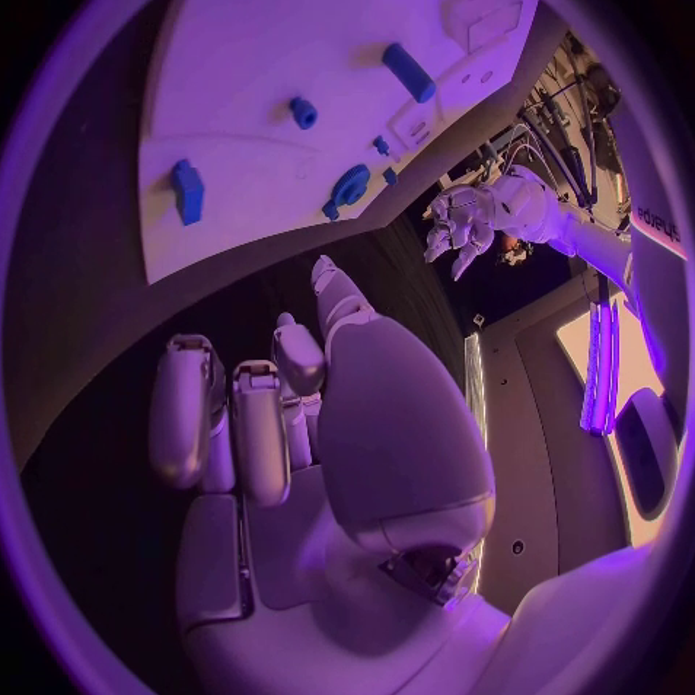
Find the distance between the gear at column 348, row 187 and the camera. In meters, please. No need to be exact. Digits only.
0.23
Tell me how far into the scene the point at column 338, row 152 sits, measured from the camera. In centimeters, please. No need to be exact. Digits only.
17
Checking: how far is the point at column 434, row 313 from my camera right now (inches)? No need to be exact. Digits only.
77
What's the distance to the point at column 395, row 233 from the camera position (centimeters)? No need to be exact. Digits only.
179
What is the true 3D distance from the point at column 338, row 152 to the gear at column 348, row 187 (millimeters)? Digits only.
63
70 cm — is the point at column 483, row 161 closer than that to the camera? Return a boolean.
False
